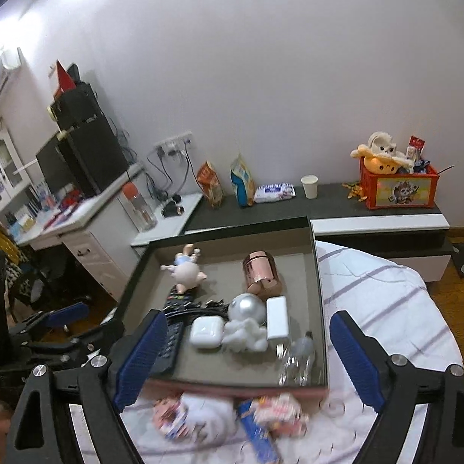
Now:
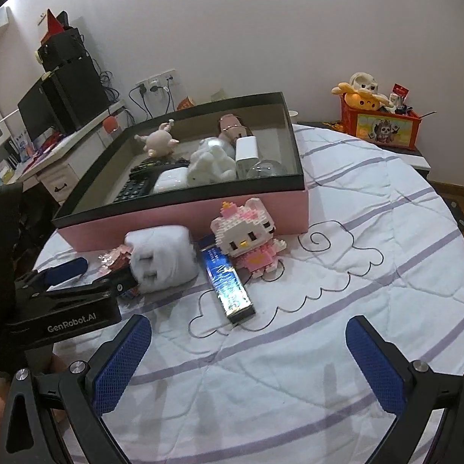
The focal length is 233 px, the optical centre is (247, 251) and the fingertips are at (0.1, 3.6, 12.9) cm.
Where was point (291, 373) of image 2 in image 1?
out of view
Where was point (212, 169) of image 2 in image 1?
[246, 343]
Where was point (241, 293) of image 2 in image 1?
[273, 454]
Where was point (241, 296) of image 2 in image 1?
[272, 455]
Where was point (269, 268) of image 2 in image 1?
[294, 434]
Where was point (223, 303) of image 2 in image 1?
[259, 458]
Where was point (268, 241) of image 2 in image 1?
[295, 422]
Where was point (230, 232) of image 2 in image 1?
[266, 419]
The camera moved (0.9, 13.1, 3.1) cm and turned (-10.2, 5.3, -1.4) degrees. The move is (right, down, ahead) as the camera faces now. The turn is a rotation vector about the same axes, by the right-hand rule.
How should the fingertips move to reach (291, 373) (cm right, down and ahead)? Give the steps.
In image 1: out of view, so can't triangulate
Estimated depth ≈ 13.0 cm
Right of the camera ≈ 2.8 cm
Down from the camera ≈ 7.6 cm
From the fingertips = (right, down, depth) − fingertips = (2.8, 7.6, 13.0) − (0.1, 3.6, 12.9) = (2.7, 4.0, 0.1) cm
Is that point where the fingertips would close? no
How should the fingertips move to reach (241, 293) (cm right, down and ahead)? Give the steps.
In image 1: (273, 454)
Lens distortion: too large to triangulate
Estimated depth ≈ 15.8 cm
Right of the camera = (x − centre x) × depth / focal length = (241 − 247) × 15.8 / 233 = -0.4 cm
Down from the camera = (y − centre y) × depth / focal length = (293 − 251) × 15.8 / 233 = 2.8 cm
From the fingertips = (right, down, depth) − fingertips = (-0.4, 2.8, 15.8) − (0.1, 3.6, 12.9) = (-0.5, -0.8, 2.9) cm
Is that point where the fingertips would close? no
